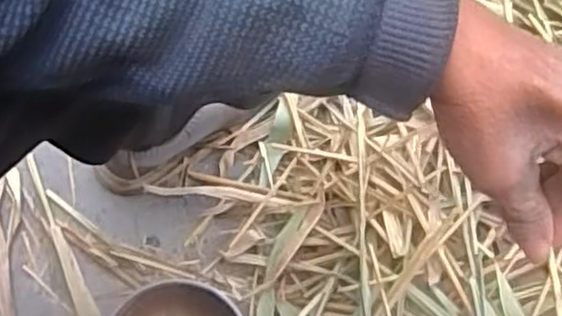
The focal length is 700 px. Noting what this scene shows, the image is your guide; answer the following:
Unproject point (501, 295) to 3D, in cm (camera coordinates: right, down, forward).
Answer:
(21.7, 13.5, 69.8)

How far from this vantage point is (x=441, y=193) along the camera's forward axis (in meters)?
0.737

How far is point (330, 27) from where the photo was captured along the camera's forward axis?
307 millimetres

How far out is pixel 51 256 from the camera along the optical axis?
83.3 centimetres

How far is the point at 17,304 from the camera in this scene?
0.814 meters

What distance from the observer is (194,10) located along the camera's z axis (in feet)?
1.018

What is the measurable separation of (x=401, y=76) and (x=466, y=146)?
0.044m

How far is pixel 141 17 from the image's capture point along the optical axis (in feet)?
1.014

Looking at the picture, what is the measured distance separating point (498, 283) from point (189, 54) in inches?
19.51

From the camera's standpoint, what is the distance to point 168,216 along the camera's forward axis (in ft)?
2.768

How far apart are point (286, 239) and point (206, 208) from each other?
0.114 m

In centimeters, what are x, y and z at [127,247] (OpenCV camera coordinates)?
(-18.3, 10.6, 83.4)

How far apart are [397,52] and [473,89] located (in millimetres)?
37

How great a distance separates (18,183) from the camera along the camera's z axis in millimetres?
842

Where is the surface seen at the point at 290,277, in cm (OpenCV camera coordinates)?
(1.1, 13.8, 81.6)

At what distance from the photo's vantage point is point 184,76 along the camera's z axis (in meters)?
0.325
